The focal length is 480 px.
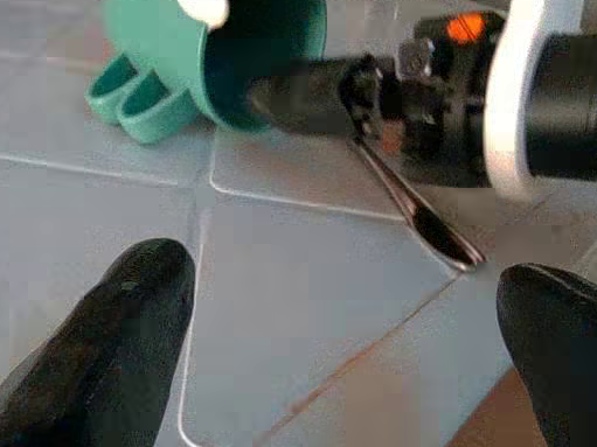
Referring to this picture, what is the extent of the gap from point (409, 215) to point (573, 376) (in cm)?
13.5

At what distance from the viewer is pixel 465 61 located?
0.497 feet

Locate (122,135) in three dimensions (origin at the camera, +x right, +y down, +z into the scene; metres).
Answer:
(-0.083, -0.041, 0.227)

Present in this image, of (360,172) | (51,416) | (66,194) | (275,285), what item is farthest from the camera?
(360,172)

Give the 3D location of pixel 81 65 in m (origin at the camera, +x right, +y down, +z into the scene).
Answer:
(-0.129, -0.094, 0.288)

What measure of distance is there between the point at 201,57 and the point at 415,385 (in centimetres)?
15.2

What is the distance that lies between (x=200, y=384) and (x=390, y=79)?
117 millimetres

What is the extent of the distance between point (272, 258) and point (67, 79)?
0.178 meters

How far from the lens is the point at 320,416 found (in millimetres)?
129

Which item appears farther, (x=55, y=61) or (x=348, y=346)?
(x=55, y=61)

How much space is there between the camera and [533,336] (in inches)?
3.35

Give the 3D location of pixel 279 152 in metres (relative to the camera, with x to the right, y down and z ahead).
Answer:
(-0.009, -0.034, 0.231)

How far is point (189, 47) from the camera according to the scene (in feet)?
0.660

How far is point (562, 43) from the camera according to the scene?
0.140 metres

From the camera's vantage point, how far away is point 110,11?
23.3 cm

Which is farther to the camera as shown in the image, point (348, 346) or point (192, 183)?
point (192, 183)

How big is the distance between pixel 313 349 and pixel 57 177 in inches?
5.14

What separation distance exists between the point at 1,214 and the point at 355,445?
151 mm

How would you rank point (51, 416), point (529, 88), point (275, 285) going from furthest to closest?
point (275, 285) > point (529, 88) > point (51, 416)

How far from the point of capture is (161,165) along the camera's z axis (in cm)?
21.3

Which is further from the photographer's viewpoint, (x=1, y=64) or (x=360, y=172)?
(x=1, y=64)

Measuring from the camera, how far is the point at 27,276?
0.512ft

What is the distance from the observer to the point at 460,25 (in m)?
0.158
